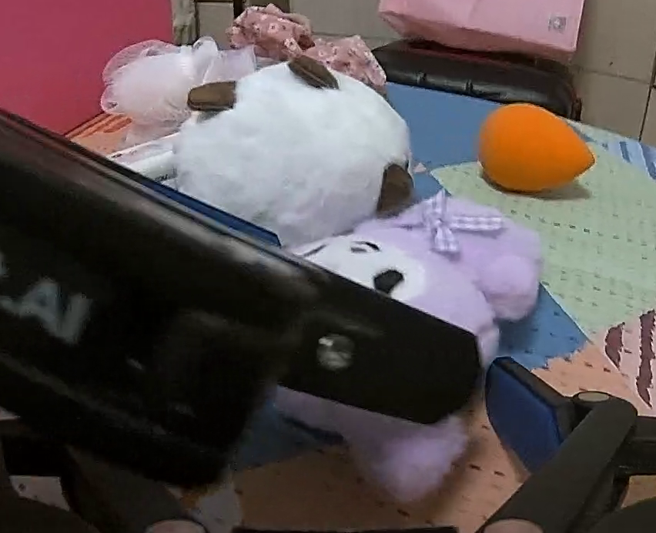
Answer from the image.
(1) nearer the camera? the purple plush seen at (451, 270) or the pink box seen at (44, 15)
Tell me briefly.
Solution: The purple plush sits closer.
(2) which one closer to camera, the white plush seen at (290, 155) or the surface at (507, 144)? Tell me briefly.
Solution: That would be the white plush seen at (290, 155).
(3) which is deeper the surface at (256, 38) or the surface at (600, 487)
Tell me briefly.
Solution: The surface at (256, 38) is deeper.
